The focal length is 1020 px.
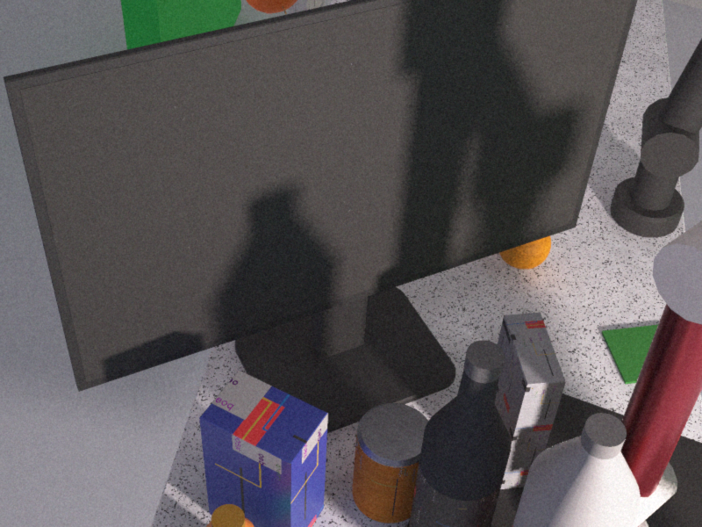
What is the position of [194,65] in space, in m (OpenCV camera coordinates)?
(-0.124, -0.157, 0.808)

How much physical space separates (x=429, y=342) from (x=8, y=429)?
1240mm

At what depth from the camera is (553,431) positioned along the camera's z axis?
1122mm

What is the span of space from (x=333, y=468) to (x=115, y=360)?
256 millimetres

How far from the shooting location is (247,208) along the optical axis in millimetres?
940

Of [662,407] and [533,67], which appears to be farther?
[533,67]

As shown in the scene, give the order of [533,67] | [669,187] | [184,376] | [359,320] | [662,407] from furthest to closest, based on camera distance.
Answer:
[184,376]
[669,187]
[359,320]
[533,67]
[662,407]

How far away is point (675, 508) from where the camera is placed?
41.70 inches

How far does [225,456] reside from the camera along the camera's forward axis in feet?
3.08

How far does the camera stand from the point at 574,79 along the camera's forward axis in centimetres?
102.5

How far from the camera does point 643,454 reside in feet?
2.86

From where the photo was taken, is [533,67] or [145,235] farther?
[533,67]

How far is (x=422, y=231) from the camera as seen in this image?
107.8cm

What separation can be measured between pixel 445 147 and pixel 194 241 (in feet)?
0.87

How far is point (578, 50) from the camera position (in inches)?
39.33

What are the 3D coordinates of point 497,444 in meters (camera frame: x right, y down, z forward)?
(0.123, 0.152, 0.856)

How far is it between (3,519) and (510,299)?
1.20 meters
